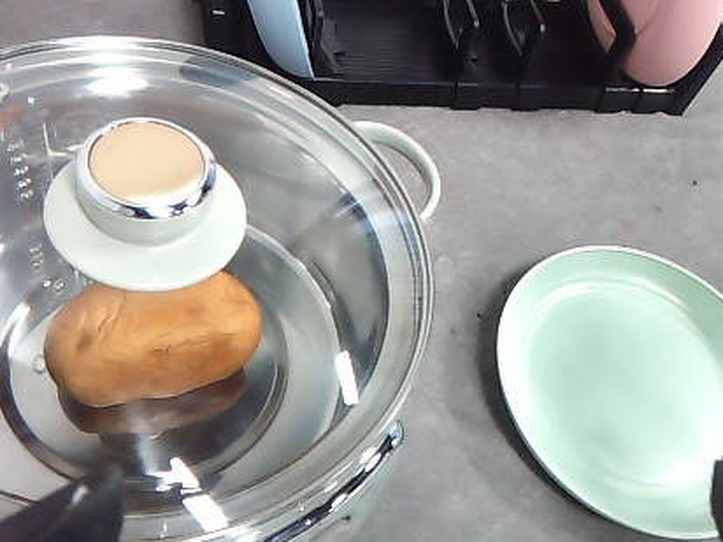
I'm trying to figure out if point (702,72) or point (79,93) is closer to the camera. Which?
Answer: Of the two, point (702,72) and point (79,93), the one nearest the camera is point (79,93).
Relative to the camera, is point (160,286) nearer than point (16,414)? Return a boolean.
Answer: True
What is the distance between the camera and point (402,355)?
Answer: Point (402,355) appears at a camera distance of 34.1 centimeters.
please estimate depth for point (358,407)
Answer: The camera sees point (358,407) at a depth of 33.0 centimeters.
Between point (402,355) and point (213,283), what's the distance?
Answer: The segment joining point (402,355) and point (213,283) has a length of 9.4 centimeters.
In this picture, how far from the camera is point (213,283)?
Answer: Point (213,283) has a depth from the camera of 36.9 centimeters.
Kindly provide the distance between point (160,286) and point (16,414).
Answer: The straight-line distance between point (160,286) and point (16,414) is 14.5 centimeters.
